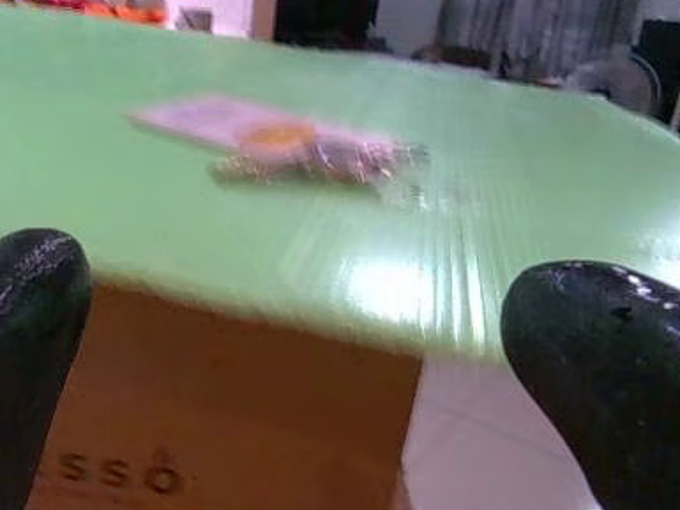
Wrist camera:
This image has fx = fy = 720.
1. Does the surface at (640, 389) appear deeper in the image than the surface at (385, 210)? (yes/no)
no
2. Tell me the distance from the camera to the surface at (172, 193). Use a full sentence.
The z-distance from the camera to the surface at (172, 193) is 8.7 inches.
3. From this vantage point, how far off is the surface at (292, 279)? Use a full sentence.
Measured from the camera, the surface at (292, 279) is 7.1 inches away.
